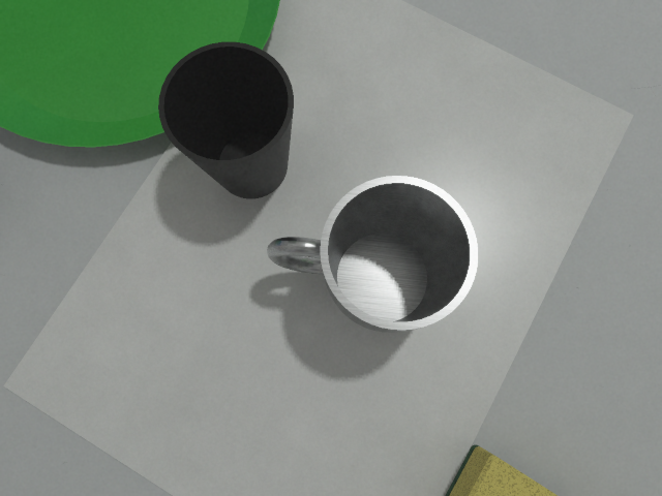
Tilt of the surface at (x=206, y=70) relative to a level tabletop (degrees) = 83
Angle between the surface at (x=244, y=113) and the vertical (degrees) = 7
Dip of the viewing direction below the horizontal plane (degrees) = 78
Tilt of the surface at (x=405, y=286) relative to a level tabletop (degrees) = 0
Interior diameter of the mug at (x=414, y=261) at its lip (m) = 0.070
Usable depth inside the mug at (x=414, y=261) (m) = 0.086
